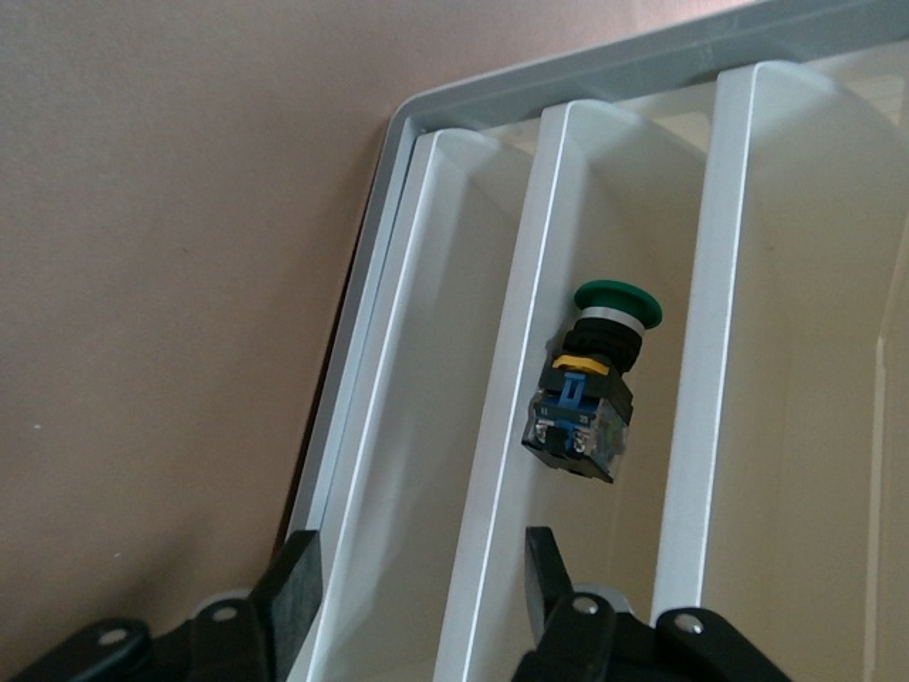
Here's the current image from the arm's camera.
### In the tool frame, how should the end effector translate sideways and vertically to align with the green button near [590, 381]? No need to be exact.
right: 6 centimeters; up: 4 centimeters

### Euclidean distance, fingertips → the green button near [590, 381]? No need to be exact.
9 centimeters

